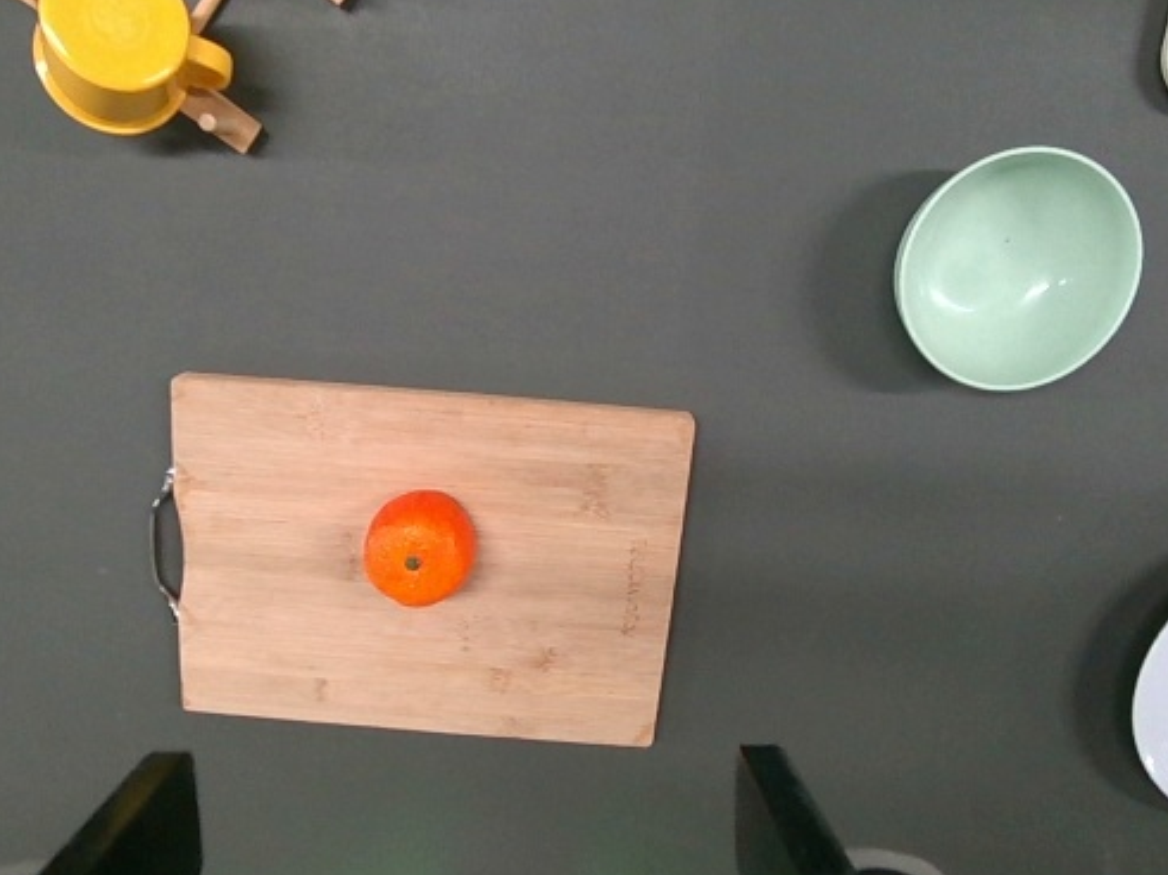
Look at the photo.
(1) Give your best guess for how wide the cutting board @ <545, 650> is. I need it in centimetres.
Solution: 32.5 cm.
(2) Give your best guess for how wide the orange @ <422, 543> is. I need it in centimetres.
Solution: 6.6 cm.
(3) Depth of the cutting board @ <545, 650> from the viewer? I need it in centimetres.
Solution: 62.5 cm.
(4) Find the depth of the orange @ <422, 543>. I need it in centimetres.
Solution: 54.6 cm.
(5) If you stretched a string from the bowl @ <1021, 257> straight to the orange @ <422, 543>, how long would it be? I need it in centimetres.
Solution: 39.9 cm.
